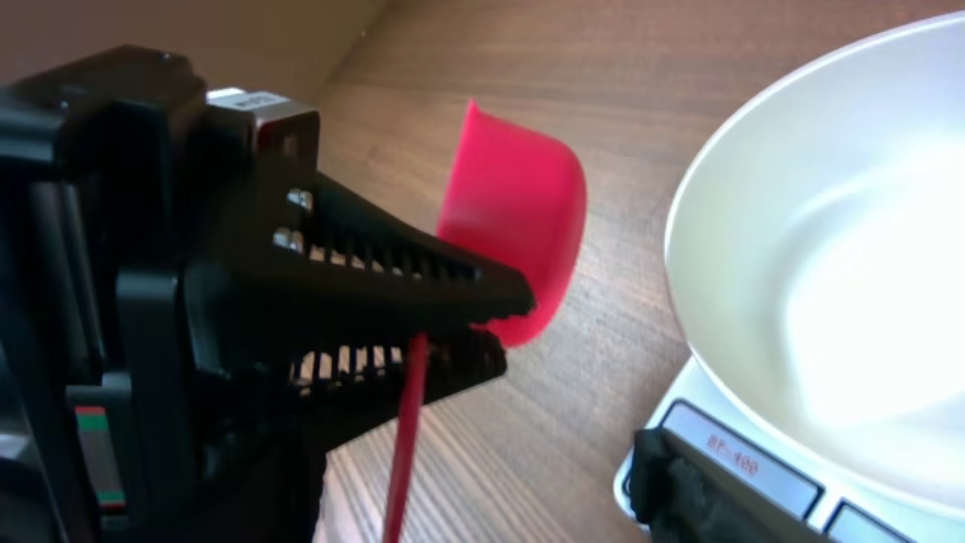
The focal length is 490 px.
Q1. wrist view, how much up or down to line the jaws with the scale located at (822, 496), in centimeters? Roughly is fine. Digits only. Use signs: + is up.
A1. -9

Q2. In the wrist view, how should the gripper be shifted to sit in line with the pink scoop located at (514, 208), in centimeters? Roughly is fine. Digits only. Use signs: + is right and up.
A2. [1, 3]

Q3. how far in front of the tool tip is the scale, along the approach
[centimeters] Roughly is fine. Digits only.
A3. 7

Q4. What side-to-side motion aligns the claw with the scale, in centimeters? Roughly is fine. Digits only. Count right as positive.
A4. 14

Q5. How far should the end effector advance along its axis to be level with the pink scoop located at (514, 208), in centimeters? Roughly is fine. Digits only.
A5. 7

